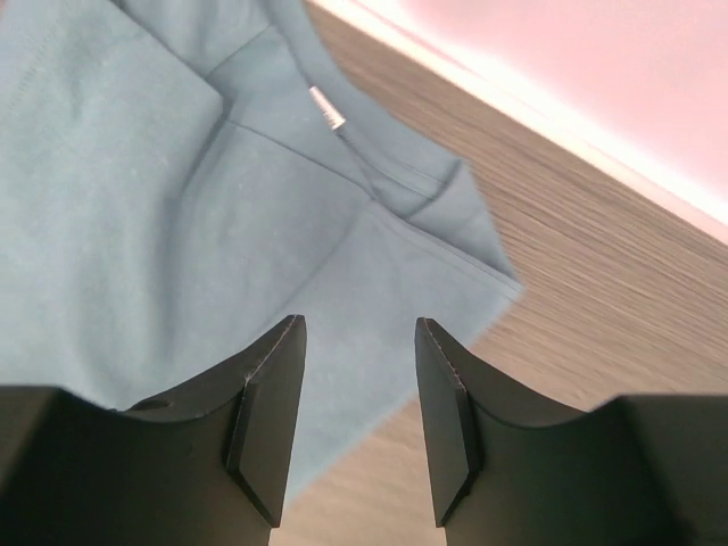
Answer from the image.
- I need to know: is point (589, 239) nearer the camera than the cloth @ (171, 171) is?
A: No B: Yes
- A
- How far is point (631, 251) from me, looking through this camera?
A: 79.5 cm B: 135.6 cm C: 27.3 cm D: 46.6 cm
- C
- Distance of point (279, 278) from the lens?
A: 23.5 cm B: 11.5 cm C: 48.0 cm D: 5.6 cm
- A
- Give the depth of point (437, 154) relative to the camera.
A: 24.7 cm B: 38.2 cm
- A
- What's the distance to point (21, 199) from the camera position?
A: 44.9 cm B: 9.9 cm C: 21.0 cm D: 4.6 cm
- C
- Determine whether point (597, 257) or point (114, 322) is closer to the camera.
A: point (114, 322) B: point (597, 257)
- A
